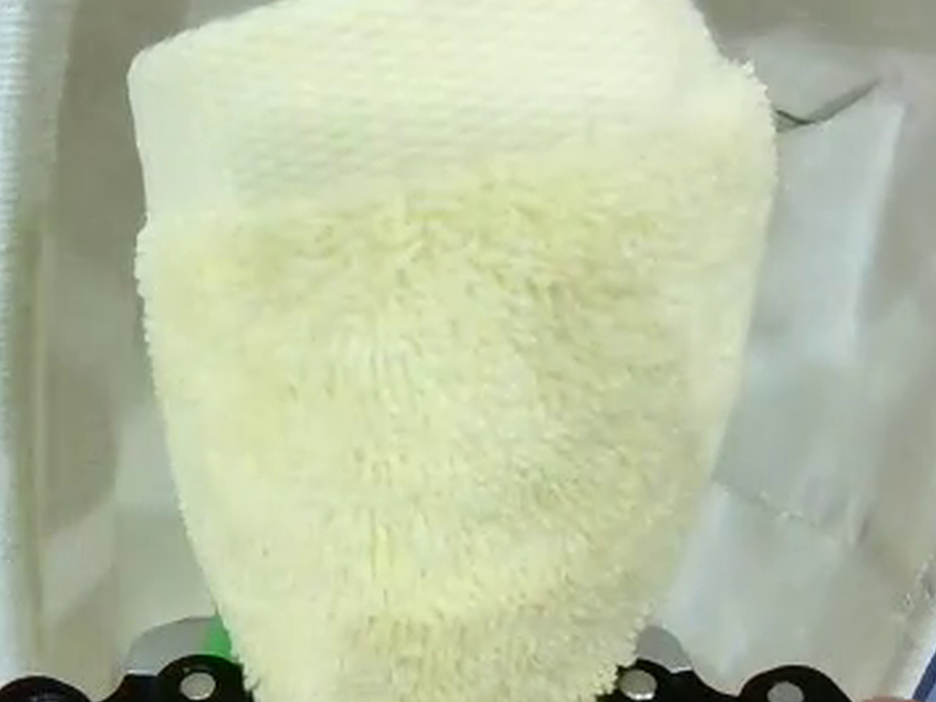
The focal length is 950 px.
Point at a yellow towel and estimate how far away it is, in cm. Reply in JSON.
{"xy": [458, 190], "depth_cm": 8.7}
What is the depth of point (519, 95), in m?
0.085
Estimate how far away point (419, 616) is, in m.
0.099
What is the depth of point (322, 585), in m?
0.099
